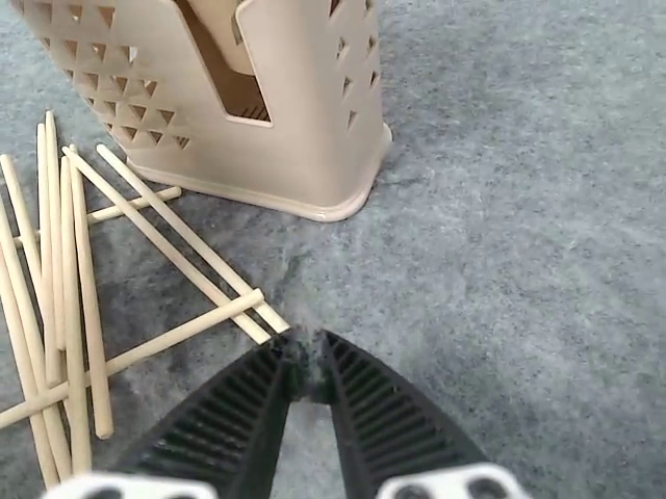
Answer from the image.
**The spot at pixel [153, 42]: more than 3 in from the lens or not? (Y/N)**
Y

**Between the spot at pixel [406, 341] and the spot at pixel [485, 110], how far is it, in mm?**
140 mm

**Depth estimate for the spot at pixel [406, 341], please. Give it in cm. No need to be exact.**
19 cm

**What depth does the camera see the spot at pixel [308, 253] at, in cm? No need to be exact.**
22 cm

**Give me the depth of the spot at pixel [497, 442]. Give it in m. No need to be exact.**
0.16 m

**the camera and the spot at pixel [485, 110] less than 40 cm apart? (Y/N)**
Y

